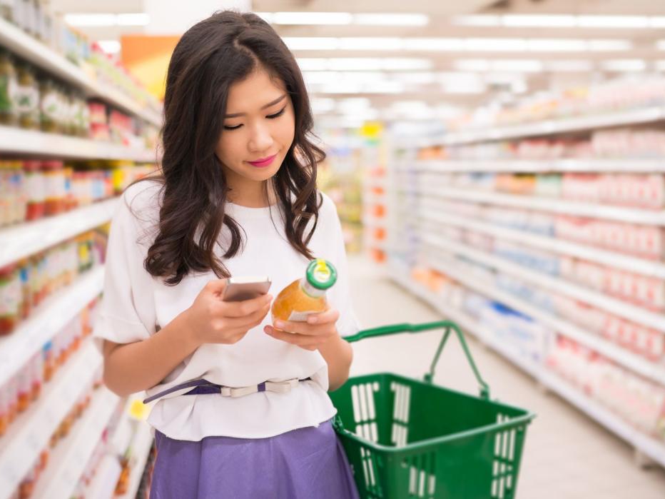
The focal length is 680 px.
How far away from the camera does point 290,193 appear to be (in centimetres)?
154

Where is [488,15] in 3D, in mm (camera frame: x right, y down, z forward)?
(2413, -3628, 10564)

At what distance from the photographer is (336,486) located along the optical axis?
1.49 m

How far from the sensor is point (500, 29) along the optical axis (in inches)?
447

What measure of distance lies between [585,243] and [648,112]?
47.0 inches

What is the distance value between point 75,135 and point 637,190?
10.6ft

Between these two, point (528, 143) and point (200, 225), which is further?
point (528, 143)

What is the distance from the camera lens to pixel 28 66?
5.95ft

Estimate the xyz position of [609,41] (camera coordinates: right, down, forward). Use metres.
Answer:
(5.16, -3.87, 12.76)

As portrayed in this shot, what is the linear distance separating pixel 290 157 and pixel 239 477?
698 mm

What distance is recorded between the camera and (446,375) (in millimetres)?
5374

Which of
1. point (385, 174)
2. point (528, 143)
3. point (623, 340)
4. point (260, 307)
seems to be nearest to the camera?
point (260, 307)

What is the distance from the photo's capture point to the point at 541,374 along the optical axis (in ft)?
16.4

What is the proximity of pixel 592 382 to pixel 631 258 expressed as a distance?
0.86m

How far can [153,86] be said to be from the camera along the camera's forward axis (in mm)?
4845

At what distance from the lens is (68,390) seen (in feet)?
6.16

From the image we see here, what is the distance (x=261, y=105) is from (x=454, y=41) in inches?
456

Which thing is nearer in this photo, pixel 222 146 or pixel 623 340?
pixel 222 146

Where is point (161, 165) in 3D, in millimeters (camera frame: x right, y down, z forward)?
(-372, -183, 1461)

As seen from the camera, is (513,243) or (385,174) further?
(385,174)

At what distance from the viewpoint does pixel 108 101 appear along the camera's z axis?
298 centimetres

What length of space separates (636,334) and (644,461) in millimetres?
749

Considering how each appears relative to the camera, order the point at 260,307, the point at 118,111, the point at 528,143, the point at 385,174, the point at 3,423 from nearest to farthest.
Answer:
the point at 260,307 → the point at 3,423 → the point at 118,111 → the point at 528,143 → the point at 385,174
